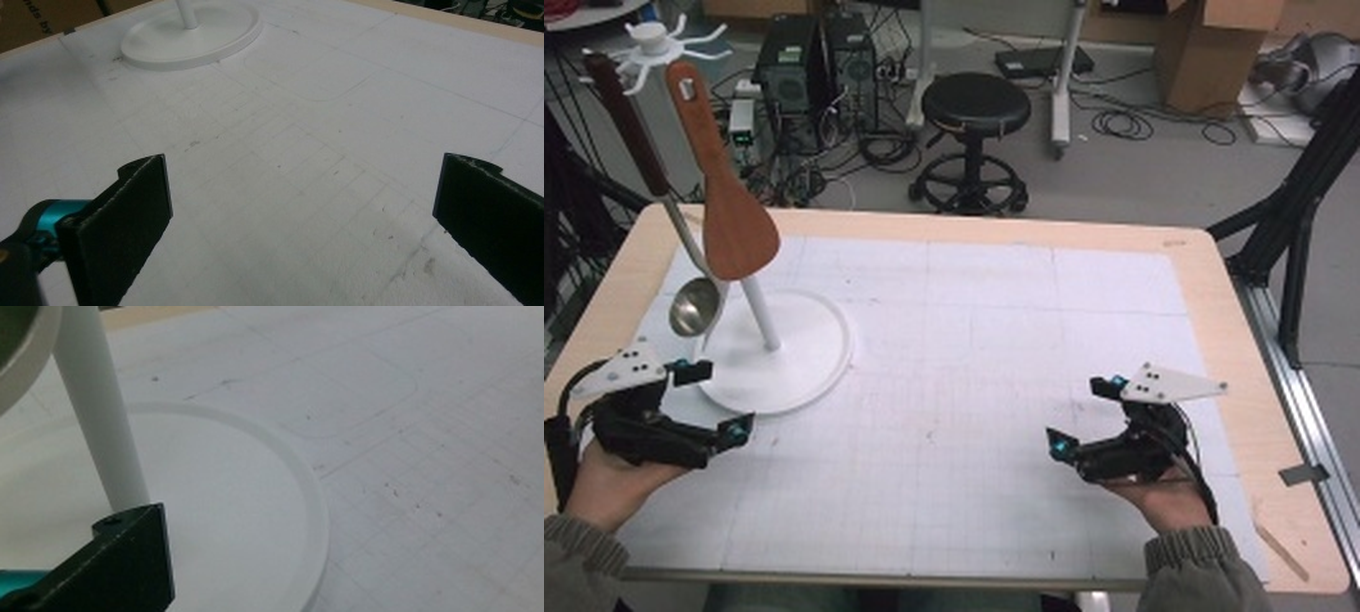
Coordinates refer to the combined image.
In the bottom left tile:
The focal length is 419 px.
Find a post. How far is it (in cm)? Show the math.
Location: (99, 412)
Opposite edges: (67, 396), (117, 382)
Span in pixels = sqrt((117 - 67)**2 + (396 - 382)**2) = 52 px
Physical span ~ 1.9 cm
Distance = focal length * physical span / span in pixels = 419 * 1.9 / 52 = 15.3 cm
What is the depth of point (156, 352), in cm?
35.6
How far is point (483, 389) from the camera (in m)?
0.381
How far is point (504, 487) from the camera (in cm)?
28.8
